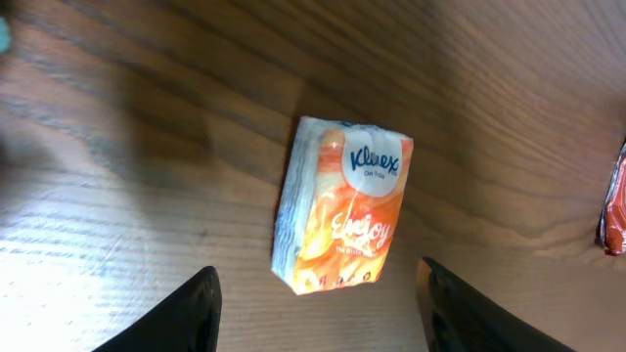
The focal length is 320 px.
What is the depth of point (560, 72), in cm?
24.4
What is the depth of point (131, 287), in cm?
12.9
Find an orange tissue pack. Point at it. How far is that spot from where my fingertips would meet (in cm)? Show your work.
Where the fingertips would meet: at (309, 291), depth ≈ 9.5 cm
Orange tissue pack: at (350, 157), depth ≈ 12.4 cm
Forward = object depth − fingertip depth = 12.4 − 9.5 = 2.9 cm
Right of the fingertips ≈ 1.6 cm
Down from the fingertips ≈ -4.1 cm
Total distance = √(forward² + right² + down²) = √(2.9² + 1.6² + (-4.1)²) = 5.3 cm
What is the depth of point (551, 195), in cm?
28.4
